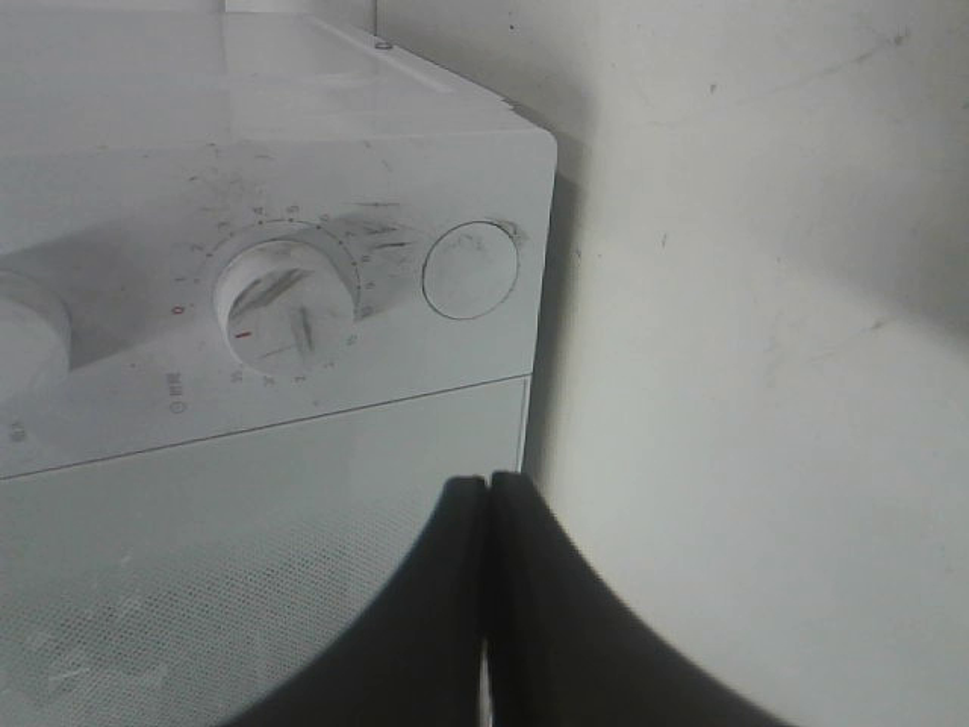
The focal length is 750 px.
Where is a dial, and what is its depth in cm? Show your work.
Location: (283, 302)
Edges: (259, 245), (312, 369)
Size in pixels = sqrt((312 - 259)^2 + (369 - 245)^2) = 135 px
Actual size ≈ 3.9 cm
Distance = focal length * actual size / size in pixels = 750 * 3.9 / 135 = 21.7 cm
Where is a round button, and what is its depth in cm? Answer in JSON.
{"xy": [473, 264], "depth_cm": 25.2}
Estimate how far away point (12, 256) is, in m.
0.19
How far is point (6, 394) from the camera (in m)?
0.19
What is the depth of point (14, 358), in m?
0.19
